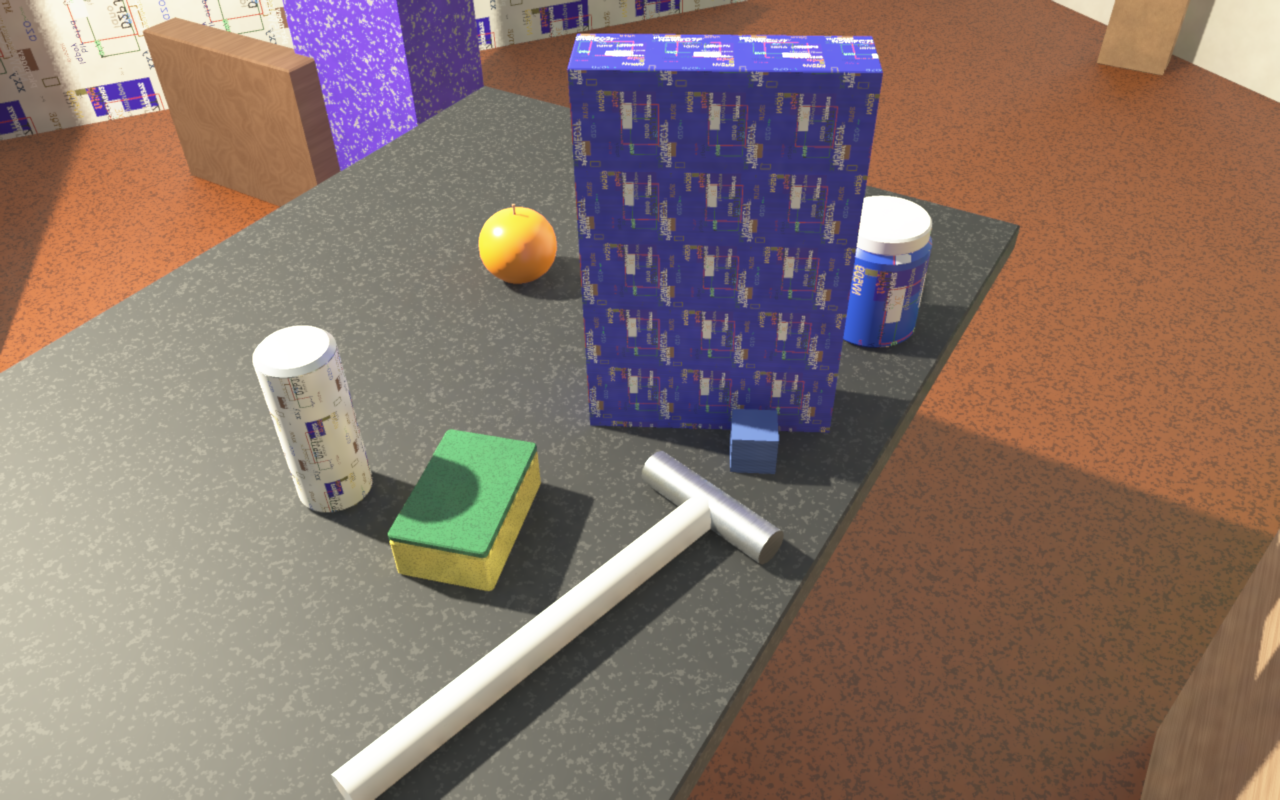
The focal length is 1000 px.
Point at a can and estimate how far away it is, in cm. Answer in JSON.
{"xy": [314, 417], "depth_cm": 65.9}
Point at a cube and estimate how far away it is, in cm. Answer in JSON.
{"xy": [754, 441], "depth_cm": 72.5}
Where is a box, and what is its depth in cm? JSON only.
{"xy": [718, 221], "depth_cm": 66.0}
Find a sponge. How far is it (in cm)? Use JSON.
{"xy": [466, 510], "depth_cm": 66.8}
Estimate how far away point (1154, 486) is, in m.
1.655
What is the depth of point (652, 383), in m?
0.756
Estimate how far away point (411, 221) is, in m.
1.026
